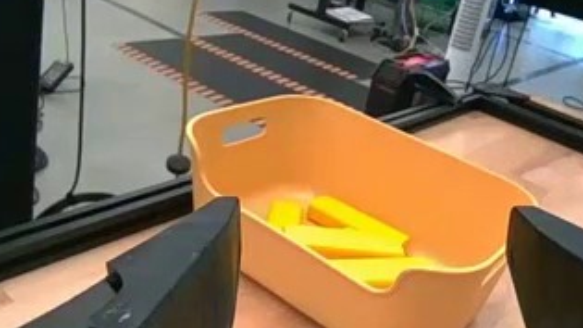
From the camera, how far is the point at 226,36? 3.994 meters.
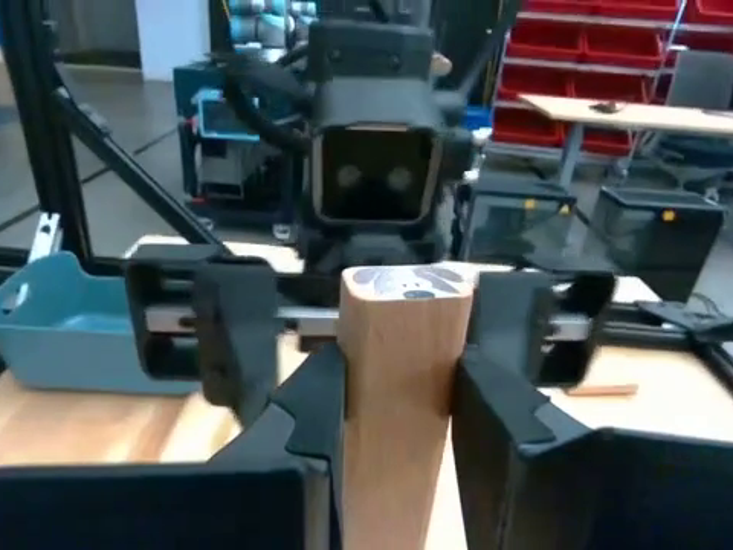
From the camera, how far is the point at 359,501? 0.107 meters.
